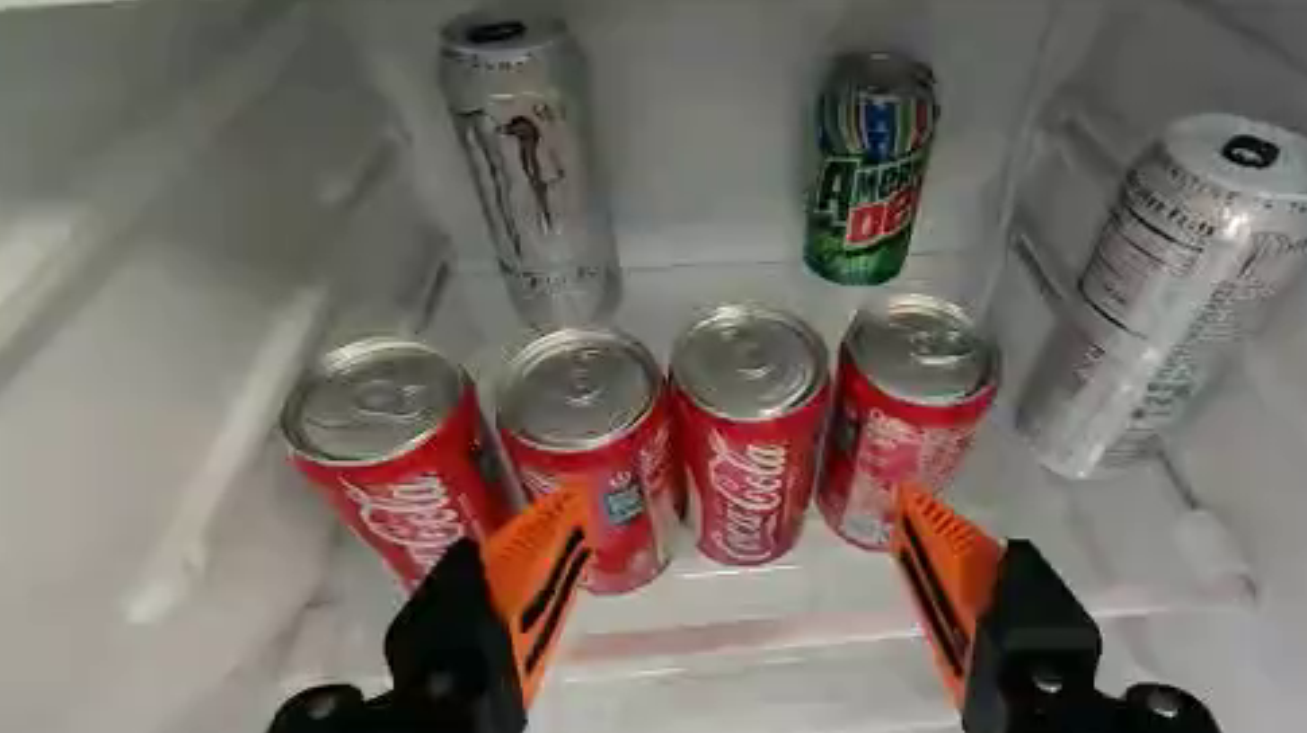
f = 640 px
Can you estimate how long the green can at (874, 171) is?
12.7 centimeters
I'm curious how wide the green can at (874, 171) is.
6.0 centimeters
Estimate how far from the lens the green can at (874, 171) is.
34.3 centimeters
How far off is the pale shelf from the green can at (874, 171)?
23.0 centimeters
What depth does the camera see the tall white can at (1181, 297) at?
22.8 centimeters
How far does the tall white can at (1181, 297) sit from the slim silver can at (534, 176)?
27.1 centimeters
